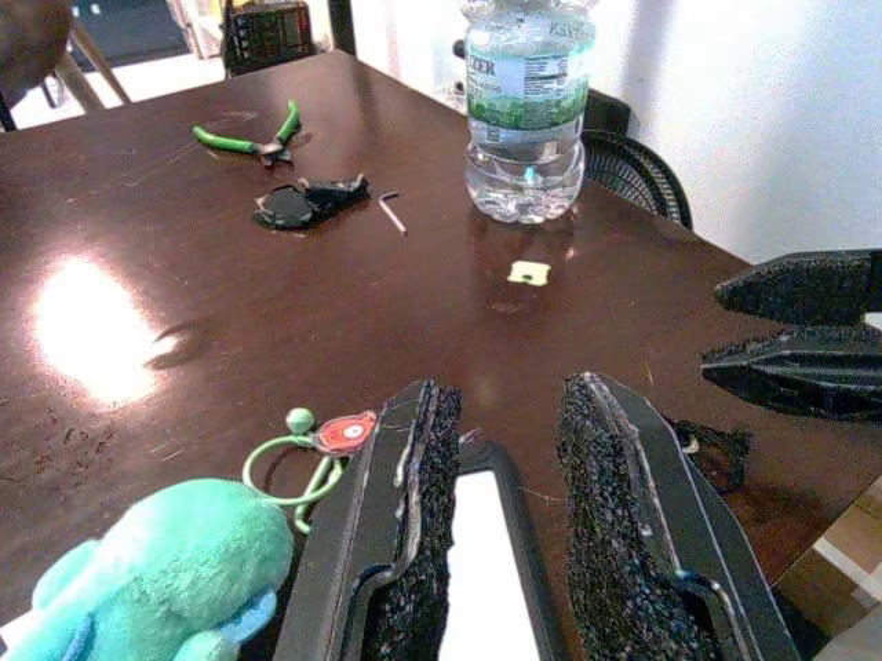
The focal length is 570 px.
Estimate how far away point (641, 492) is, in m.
0.07
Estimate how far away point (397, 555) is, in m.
0.07
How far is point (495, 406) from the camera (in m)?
0.27
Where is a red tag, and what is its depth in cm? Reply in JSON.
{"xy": [324, 441], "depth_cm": 25.1}
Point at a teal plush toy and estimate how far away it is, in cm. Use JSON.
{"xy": [153, 579], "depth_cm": 16.5}
